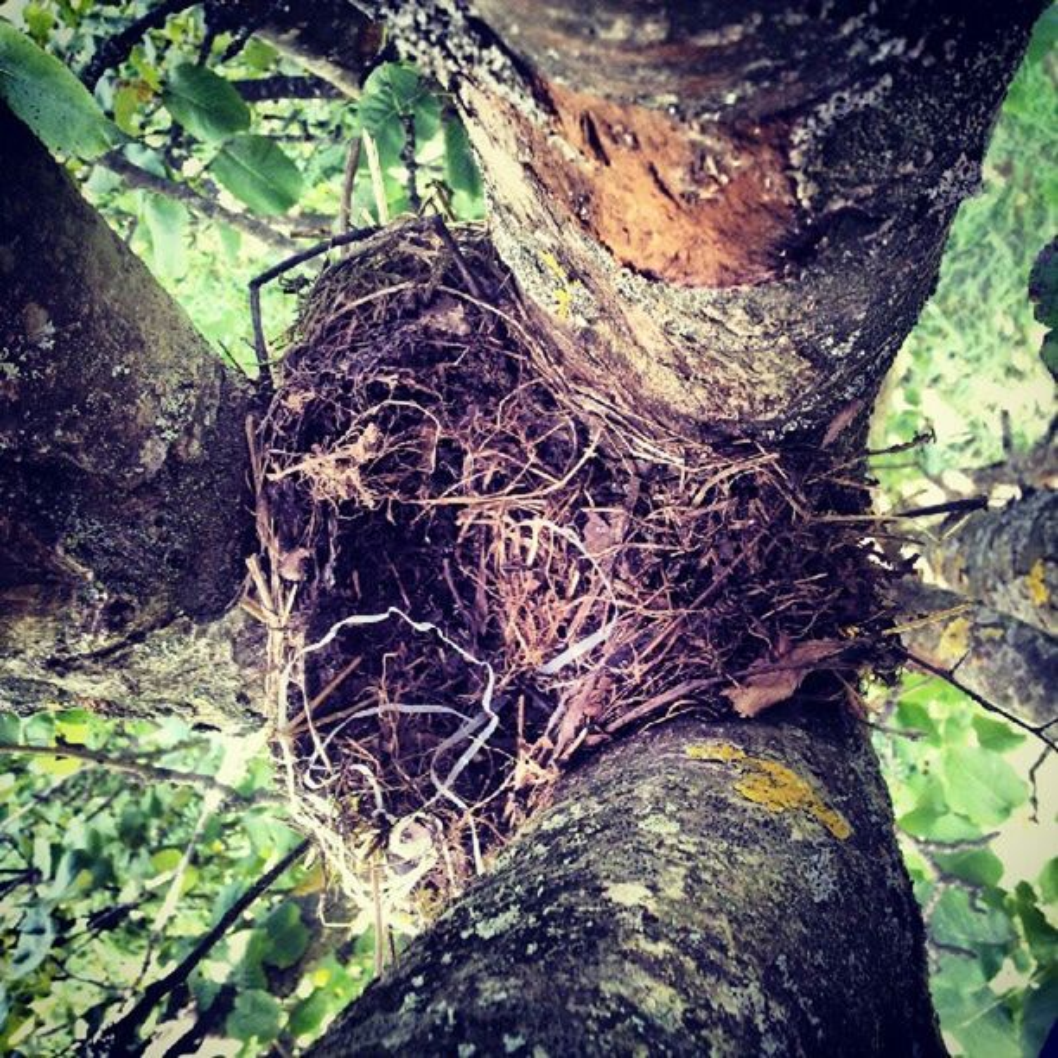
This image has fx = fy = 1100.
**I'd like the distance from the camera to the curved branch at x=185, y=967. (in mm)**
The depth is 406 millimetres.

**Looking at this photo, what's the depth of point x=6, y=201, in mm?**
About 286 millimetres from the camera.

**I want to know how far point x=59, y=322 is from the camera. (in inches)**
Around 11.9 inches.

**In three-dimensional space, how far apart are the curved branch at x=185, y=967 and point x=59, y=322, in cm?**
Somewhere around 24.2 centimetres.

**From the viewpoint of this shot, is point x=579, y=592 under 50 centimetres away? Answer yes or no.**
yes

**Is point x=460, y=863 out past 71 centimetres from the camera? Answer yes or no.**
no

